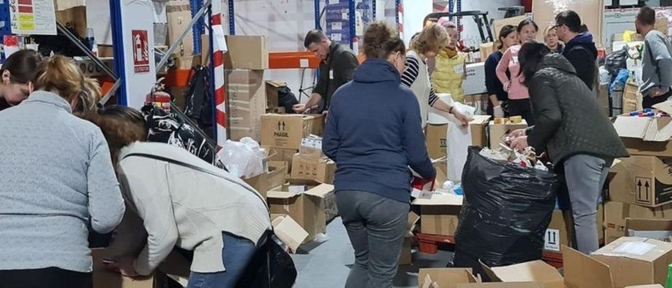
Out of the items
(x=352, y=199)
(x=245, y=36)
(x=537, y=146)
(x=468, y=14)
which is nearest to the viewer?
(x=352, y=199)

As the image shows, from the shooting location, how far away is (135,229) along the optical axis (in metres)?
2.29

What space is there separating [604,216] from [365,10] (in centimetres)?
484

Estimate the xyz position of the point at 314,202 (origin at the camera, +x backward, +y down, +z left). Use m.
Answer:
(-4.60, 0.39, 0.14)

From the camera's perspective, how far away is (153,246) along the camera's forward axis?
214 cm

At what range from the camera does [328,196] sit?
500cm

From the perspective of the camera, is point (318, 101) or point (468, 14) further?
point (468, 14)

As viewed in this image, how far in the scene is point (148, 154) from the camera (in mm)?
2139

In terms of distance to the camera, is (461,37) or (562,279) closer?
(562,279)

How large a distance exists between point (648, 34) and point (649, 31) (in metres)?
0.03

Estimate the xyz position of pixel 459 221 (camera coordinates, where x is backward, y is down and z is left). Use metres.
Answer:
(-3.63, 0.40, -0.64)

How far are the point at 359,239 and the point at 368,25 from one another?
85cm

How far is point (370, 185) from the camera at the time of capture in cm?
264

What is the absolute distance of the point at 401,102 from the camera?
8.67 feet

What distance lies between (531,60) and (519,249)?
3.07 ft

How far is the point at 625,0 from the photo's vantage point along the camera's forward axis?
1350 cm

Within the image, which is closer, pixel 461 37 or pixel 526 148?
pixel 526 148

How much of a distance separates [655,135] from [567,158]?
104 centimetres

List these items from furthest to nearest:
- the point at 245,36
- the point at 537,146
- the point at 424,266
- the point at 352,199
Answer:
the point at 245,36 → the point at 424,266 → the point at 537,146 → the point at 352,199

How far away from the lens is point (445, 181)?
524 centimetres

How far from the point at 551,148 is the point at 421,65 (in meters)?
1.30

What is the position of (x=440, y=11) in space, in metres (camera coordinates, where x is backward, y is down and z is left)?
(-9.41, -1.77, -1.40)

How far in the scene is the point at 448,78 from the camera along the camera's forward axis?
5.94 meters
